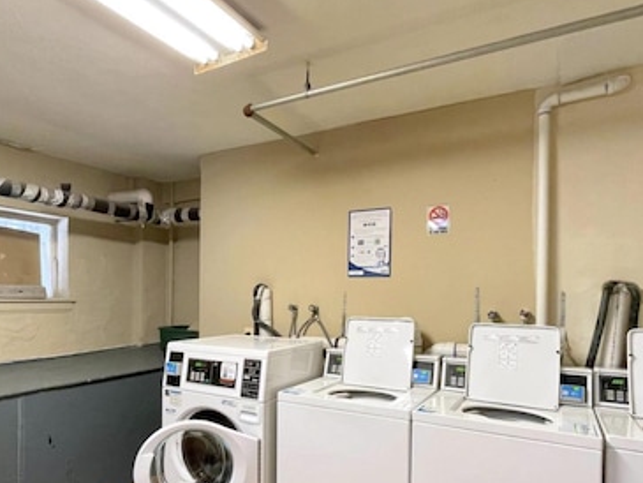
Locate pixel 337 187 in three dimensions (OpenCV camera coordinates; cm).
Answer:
(8, -33, 307)

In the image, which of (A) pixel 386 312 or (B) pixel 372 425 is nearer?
(B) pixel 372 425

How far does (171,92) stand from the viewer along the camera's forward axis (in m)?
2.43

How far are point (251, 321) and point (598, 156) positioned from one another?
225 cm

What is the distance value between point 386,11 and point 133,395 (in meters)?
2.52

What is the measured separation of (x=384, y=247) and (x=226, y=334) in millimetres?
1369

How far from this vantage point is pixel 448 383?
230 cm

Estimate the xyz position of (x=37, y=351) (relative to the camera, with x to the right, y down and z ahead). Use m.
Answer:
(-2.19, 0.85, 3.12)

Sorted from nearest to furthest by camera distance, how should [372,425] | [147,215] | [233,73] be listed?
1. [372,425]
2. [233,73]
3. [147,215]

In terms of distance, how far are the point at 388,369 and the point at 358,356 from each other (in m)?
0.18

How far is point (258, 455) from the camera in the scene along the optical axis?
2.02 metres

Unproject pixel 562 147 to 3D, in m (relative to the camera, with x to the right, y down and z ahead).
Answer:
(1.19, -0.45, 2.56)

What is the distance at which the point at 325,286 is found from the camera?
3028 millimetres

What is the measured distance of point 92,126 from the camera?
2.82 meters

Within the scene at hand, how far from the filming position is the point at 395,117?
9.72 ft

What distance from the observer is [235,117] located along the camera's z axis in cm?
283

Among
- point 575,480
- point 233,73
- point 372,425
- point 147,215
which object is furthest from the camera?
point 147,215

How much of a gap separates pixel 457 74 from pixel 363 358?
152 centimetres

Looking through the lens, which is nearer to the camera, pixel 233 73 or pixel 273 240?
pixel 233 73

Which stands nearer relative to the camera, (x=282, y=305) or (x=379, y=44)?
(x=379, y=44)

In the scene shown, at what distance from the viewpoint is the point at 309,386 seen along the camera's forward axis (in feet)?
7.43

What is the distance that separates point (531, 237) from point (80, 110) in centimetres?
261

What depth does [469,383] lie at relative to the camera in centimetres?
218
